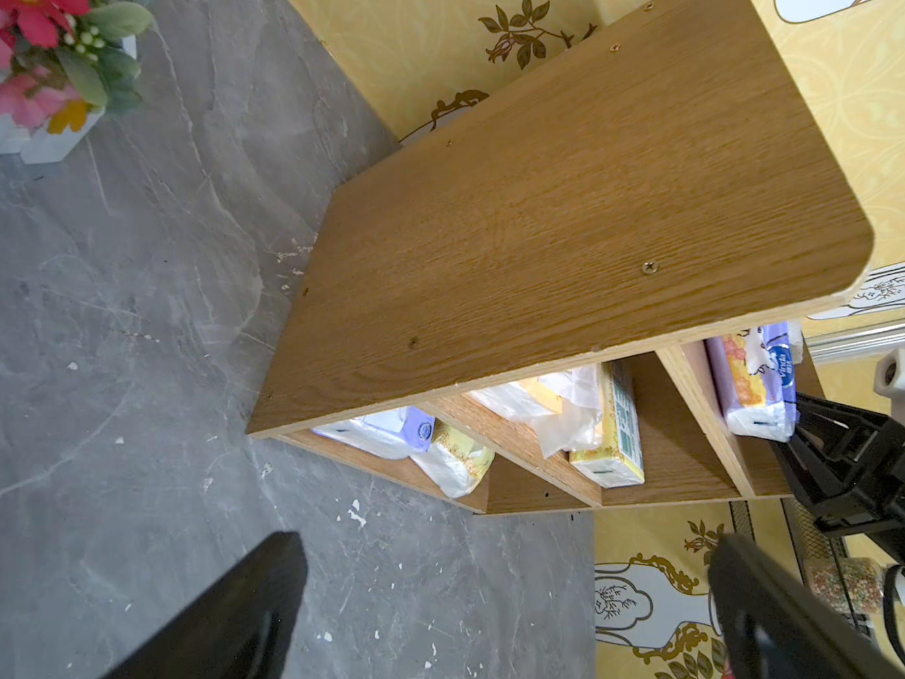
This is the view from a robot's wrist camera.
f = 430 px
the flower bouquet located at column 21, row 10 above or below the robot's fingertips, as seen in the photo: above
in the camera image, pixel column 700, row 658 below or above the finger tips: below
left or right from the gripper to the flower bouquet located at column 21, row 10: left
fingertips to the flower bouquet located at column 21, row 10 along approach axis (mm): 113
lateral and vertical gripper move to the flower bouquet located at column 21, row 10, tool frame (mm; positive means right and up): (-163, 107)
